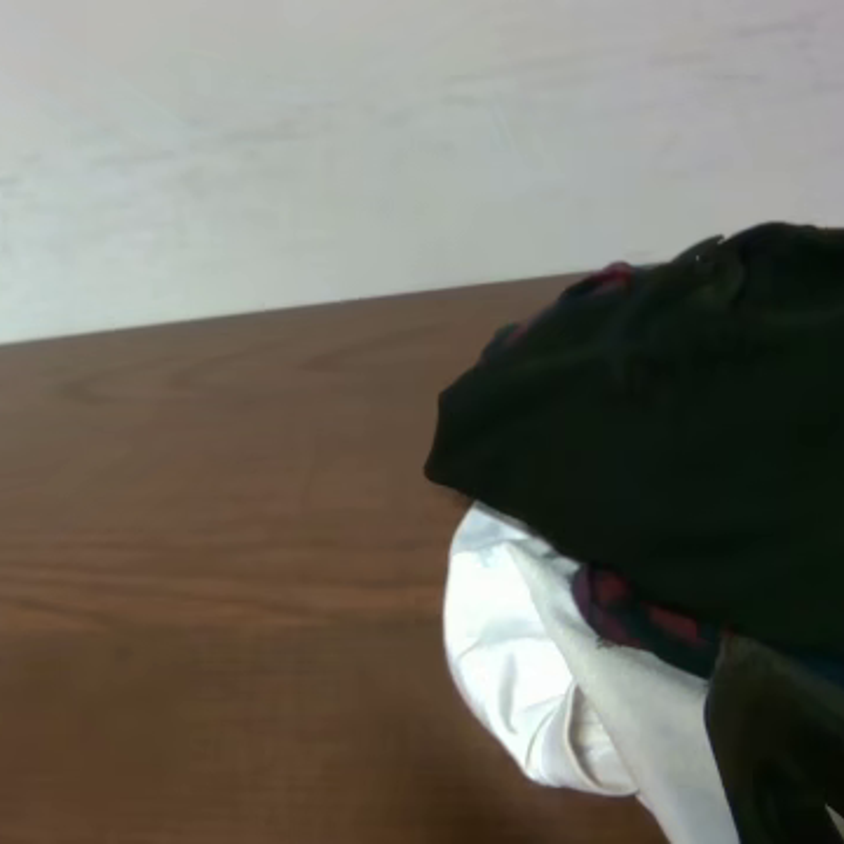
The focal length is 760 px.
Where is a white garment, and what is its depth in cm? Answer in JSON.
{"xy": [591, 711], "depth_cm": 24.7}
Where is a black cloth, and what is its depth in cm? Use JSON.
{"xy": [659, 425], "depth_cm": 27.0}
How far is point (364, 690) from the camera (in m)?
0.295
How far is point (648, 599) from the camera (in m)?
0.251
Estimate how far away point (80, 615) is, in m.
0.364
